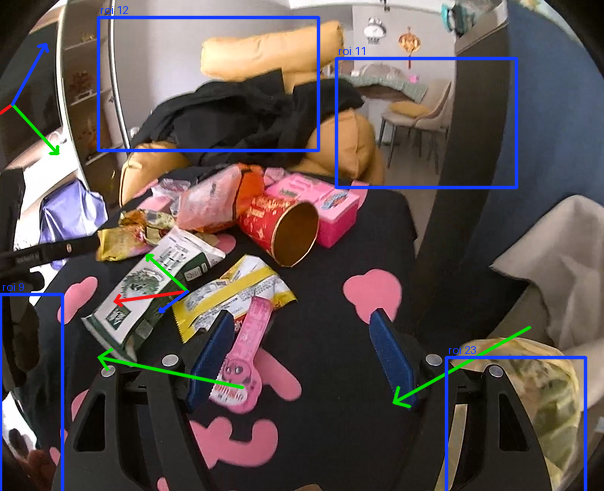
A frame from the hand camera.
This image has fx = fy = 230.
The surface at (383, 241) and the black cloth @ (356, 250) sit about 4.6 centimetres from each other.
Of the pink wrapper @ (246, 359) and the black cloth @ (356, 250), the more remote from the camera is the black cloth.
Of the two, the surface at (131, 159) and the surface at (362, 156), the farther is the surface at (131, 159).
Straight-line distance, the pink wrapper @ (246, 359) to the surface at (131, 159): 66.3 centimetres.
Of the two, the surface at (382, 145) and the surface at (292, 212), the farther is the surface at (382, 145).
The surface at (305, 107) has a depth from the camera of 42.8 centimetres.
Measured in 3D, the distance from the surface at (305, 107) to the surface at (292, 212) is 32.8 centimetres.
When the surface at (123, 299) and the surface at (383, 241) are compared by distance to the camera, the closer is the surface at (123, 299).
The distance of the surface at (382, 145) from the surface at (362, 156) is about 216.9 centimetres.
